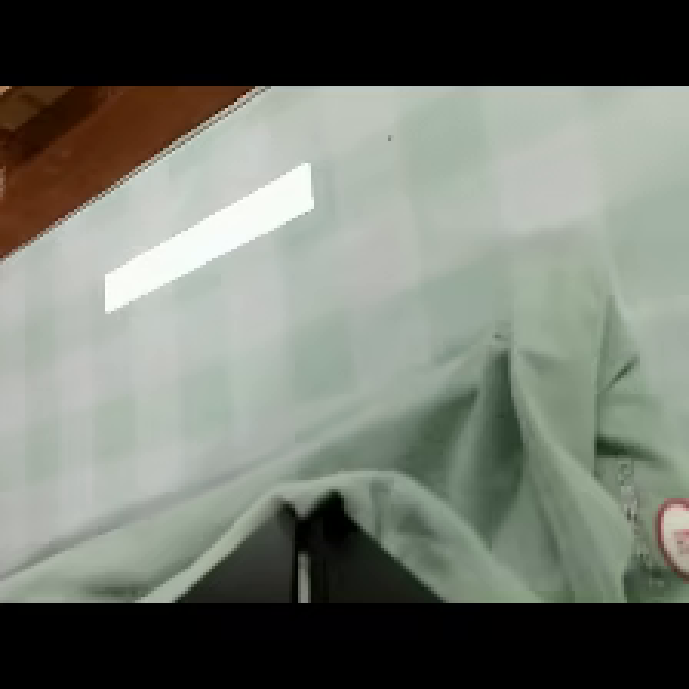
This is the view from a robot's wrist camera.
Looking at the spot at <342, 450> and the spot at <118, 299>, the one further back is the spot at <118, 299>.
The spot at <223, 355> lies at roughly 382 mm from the camera.
The segment joining the spot at <669, 349> and the spot at <118, 299> has a length of 321 mm.
The real-world distance between the spot at <342, 450> and the spot at <219, 395> is approximately 91 mm.
The camera depth at the spot at <669, 349> is 243 mm.
The spot at <219, 395> lies at roughly 379 mm from the camera.
